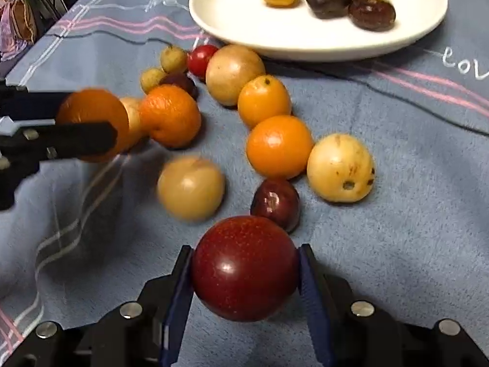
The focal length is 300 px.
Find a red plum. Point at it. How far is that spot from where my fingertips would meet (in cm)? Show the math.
Where the fingertips would meet: pixel (250, 259), depth ≈ 12.9 cm
Red plum: pixel (245, 267), depth ≈ 9.8 cm
Forward = object depth - fingertip depth = 9.8 - 12.9 = -3.1 cm
Right of the fingertips ≈ -0.2 cm
Down from the fingertips ≈ -0.6 cm
Straight-line distance = √(forward² + right² + down²) = √((-3.1)² + (-0.2)² + (-0.6)²) = 3.2 cm
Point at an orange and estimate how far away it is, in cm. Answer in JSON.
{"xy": [95, 105], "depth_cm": 14.4}
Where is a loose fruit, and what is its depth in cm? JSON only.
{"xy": [279, 147], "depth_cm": 16.3}
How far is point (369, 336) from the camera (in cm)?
6.4
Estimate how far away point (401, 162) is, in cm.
16.7
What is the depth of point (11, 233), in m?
0.215
